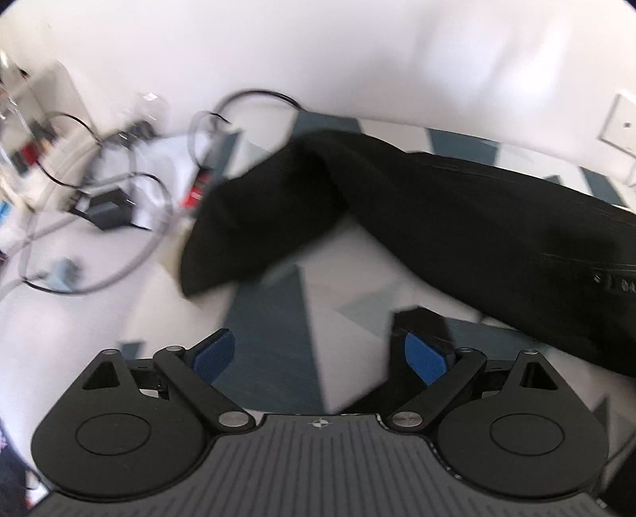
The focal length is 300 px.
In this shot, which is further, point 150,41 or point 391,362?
point 150,41

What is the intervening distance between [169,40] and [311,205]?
1.129 feet

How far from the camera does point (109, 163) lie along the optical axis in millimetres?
384

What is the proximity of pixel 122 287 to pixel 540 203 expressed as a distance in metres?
0.473

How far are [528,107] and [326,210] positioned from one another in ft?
1.032

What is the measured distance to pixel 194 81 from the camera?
35.8cm

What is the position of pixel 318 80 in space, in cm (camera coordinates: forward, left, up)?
(34.1, 0.5, 24.6)

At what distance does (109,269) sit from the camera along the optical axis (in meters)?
0.272

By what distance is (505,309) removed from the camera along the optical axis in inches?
8.91

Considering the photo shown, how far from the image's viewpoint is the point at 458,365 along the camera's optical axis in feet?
0.281

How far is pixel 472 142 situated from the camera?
352mm

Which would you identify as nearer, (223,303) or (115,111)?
(223,303)

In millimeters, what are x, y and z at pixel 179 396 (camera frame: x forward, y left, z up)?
(71, 40, -37)

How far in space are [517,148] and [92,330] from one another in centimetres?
58.9

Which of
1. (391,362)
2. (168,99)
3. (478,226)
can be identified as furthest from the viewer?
(168,99)

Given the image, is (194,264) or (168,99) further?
(168,99)

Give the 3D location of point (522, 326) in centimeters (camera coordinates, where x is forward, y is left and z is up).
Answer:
(21.8, -17.8, -5.4)

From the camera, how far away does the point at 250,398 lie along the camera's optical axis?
0.712ft

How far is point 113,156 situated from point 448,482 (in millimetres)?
565

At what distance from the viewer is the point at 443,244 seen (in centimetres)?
25.9

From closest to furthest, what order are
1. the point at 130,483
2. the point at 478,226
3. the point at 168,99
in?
the point at 130,483 < the point at 478,226 < the point at 168,99

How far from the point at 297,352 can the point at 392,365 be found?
0.252ft

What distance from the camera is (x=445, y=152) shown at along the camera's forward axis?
13.44 inches
